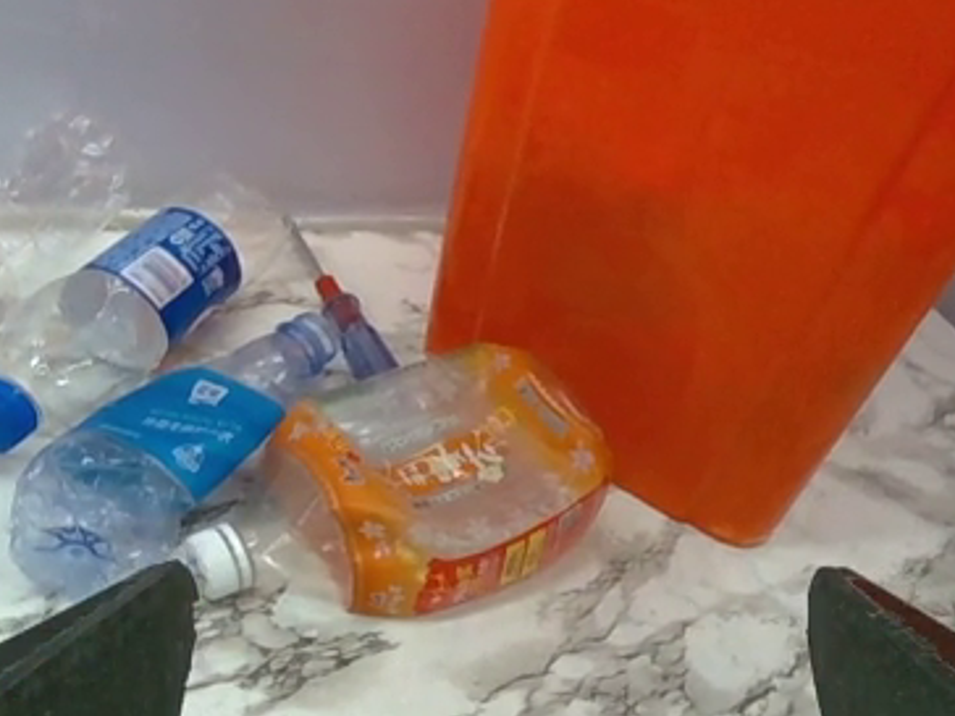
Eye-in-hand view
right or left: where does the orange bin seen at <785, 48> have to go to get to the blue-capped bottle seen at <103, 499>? Left.
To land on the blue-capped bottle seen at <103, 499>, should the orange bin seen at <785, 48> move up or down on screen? Down.
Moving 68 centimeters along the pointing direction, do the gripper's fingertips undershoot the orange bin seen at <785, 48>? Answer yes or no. No.
